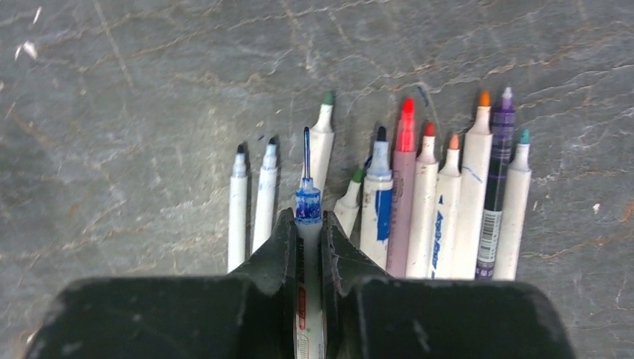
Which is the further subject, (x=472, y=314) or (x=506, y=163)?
(x=506, y=163)

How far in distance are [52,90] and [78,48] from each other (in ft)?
0.088

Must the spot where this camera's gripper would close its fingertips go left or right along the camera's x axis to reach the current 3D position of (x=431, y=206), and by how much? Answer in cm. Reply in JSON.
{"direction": "right", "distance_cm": 6.2}

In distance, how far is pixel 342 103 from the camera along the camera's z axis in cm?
16.6

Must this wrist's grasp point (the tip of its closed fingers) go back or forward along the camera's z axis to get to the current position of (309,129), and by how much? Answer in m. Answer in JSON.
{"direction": "forward", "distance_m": 0.019}

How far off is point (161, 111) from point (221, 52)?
4.4 centimetres

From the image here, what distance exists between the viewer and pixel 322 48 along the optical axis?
0.522 feet

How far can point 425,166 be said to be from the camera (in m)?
0.163

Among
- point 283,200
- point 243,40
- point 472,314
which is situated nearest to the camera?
point 472,314

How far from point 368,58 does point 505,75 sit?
0.225ft

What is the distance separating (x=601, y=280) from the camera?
0.613ft

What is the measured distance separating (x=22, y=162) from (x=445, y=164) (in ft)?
0.761

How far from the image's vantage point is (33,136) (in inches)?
6.92

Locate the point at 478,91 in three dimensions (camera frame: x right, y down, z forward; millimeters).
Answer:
(82, -45, 162)

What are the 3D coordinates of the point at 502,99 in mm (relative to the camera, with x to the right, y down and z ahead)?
(93, -41, 160)

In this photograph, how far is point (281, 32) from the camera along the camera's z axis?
0.158m

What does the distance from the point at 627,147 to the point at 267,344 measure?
21.3 cm

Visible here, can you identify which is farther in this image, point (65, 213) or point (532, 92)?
point (65, 213)

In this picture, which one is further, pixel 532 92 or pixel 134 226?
pixel 134 226

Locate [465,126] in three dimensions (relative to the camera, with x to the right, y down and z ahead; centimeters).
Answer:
(7.8, -2.8, 16.6)

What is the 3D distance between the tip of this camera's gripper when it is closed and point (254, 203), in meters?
0.046

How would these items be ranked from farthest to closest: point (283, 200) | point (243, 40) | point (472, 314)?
point (283, 200)
point (243, 40)
point (472, 314)

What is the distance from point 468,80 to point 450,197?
6.0 cm

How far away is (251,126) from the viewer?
170 mm

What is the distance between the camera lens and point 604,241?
0.592 ft

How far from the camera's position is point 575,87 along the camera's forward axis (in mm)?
160

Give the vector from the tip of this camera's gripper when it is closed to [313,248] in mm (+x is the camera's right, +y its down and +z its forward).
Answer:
(1, 4, -50)
